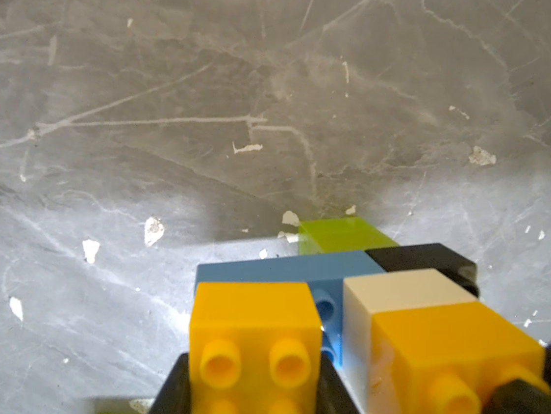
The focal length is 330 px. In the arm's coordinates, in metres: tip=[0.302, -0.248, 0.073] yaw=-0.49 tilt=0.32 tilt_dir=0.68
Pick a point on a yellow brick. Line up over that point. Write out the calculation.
Yellow brick: pixel (252, 308)
Where the gripper would land: (247, 372)
Offset right in the picture ~ 0.001 m
Offset up in the picture ~ 0.022 m
Picture right, in the arm's axes = (cos(yaw), sin(yaw)) = (cos(-0.49), sin(-0.49)) = (0.882, -0.471)
Picture up, in the arm's axes = (-sin(yaw), cos(yaw)) = (0.471, 0.882)
Move = offset right * picture right + offset up * picture up = 0.001 * (0.882, -0.471) + 0.022 * (0.471, 0.882) = (0.011, 0.019) m
Goal = tip + move = (0.302, -0.248) + (0.011, 0.019) = (0.313, -0.229) m
Length of the move = sqrt(0.011**2 + 0.019**2) = 0.022 m
Already lined up (within 0.02 m)? 0.022 >= 0.02, so no
